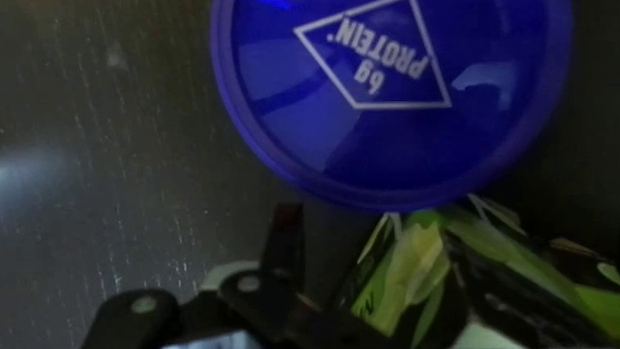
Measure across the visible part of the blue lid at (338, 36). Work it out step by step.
True span ≈ 8.6 cm
Edge pixels: (212, 36), (569, 36)
Apparent span = 569 - 212 = 357 px
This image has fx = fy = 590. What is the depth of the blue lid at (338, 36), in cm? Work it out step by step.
Distance = focal length × true span / apparent span = 590 × 8.6 / 357 = 14.2 cm
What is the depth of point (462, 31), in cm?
14.2
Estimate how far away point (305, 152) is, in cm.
14.9
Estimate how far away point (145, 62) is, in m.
0.210
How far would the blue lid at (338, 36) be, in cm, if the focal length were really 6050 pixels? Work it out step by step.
Distance = focal length × true span / apparent span = 6050 × 8.6 / 357 = 145.7 cm
